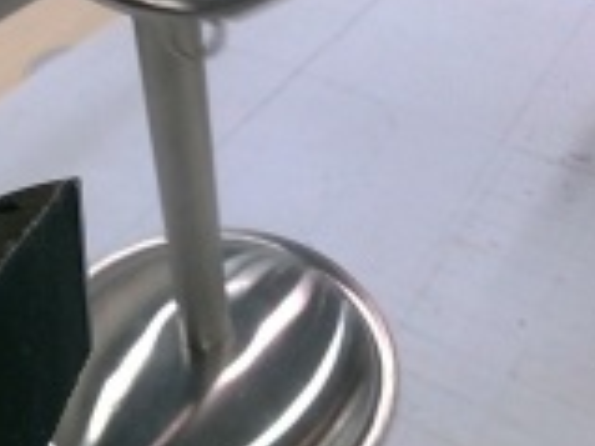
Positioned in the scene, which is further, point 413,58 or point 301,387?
point 413,58

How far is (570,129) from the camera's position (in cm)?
44.1

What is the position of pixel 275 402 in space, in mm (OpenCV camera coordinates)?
(-9, 67, 305)

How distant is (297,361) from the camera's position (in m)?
0.317

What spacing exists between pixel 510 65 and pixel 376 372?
0.796ft

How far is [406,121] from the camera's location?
442 mm

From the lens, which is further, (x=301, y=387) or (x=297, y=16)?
(x=297, y=16)

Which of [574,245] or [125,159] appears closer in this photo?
[574,245]

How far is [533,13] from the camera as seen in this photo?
1.735 feet

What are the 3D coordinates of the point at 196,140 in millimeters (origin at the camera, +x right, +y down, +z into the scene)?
(-30, -25, 240)

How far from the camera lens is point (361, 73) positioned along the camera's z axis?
474mm

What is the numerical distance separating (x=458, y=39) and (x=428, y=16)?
0.031 meters

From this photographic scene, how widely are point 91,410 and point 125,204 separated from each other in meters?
0.120

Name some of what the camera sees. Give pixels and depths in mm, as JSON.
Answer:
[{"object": "stand", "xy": [159, 65], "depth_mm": 221}]

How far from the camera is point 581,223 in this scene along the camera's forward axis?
38.9 centimetres

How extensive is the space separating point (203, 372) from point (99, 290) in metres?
0.066

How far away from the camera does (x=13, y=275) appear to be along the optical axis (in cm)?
8.1

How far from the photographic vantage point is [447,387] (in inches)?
12.62
